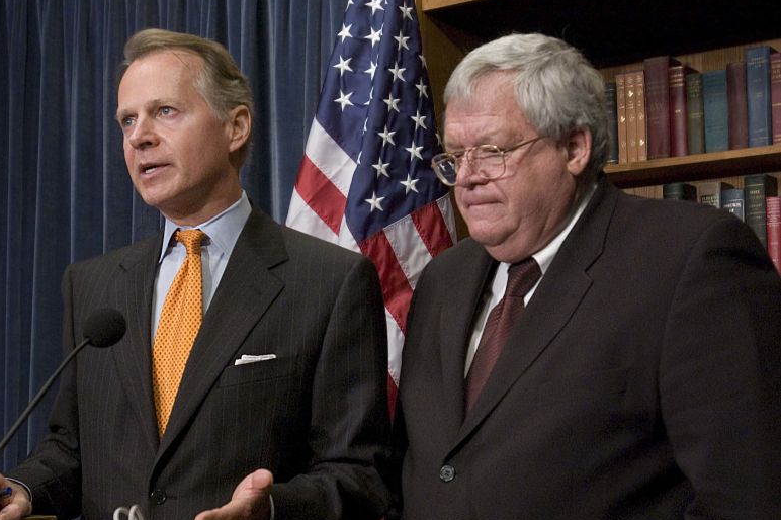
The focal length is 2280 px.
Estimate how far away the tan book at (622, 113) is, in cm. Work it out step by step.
Edges: (620, 73), (623, 163)
Physical span ≈ 14.8 cm
Span in the image = √((623 - 620)² + (163 - 73)²) = 90 px
Depth = focal length · physical span / span in the image = 2280 · 14.8 / 90 = 374.9 cm
